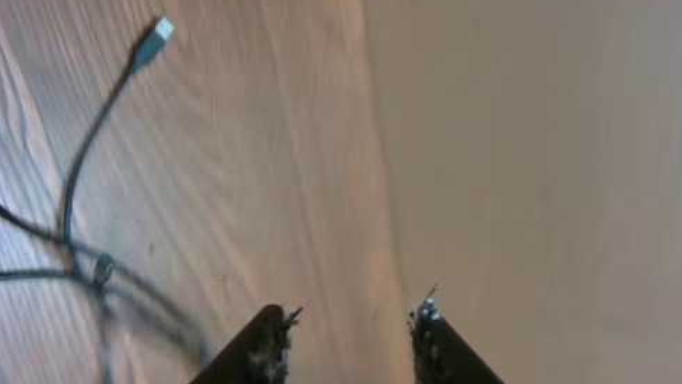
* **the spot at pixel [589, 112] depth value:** 0.45m
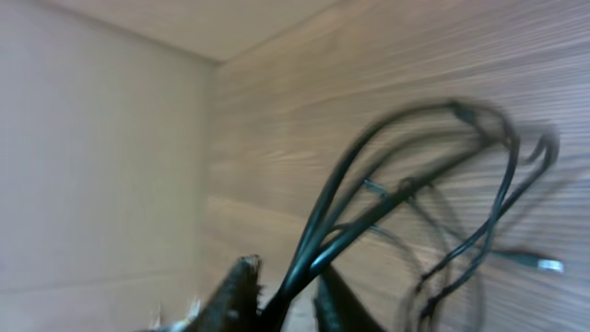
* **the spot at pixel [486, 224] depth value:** 0.31m
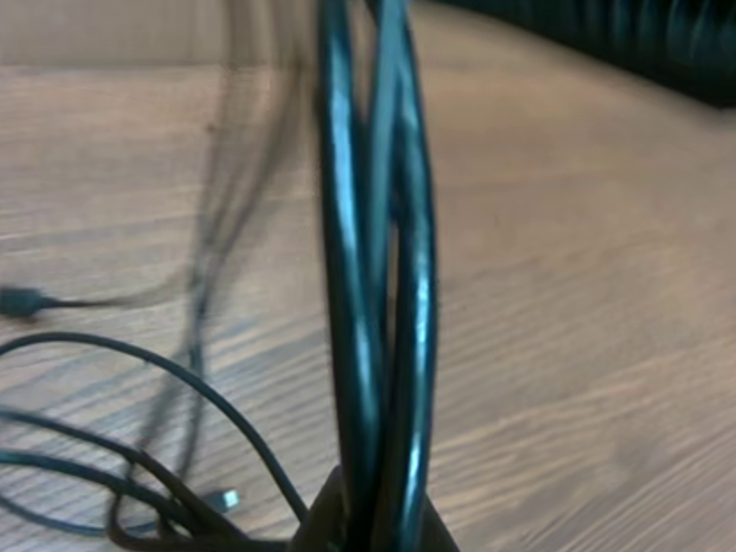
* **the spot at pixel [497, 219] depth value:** 0.52m
